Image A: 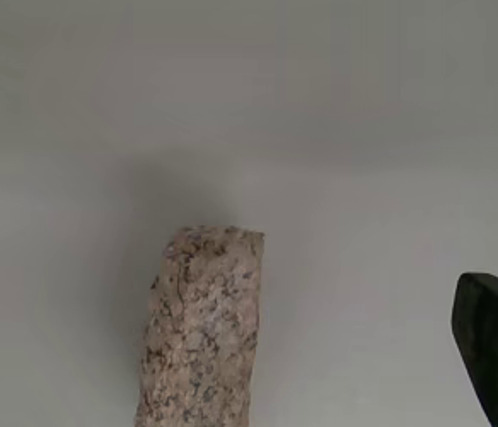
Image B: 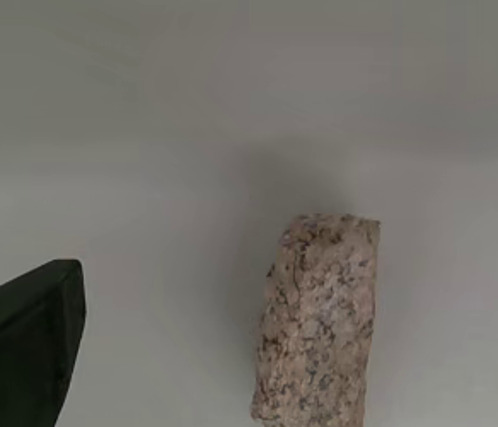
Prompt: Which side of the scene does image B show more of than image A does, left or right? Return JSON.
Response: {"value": "left"}

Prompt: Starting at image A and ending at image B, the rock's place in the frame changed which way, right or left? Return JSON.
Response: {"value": "right"}

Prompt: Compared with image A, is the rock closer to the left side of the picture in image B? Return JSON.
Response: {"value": "no"}

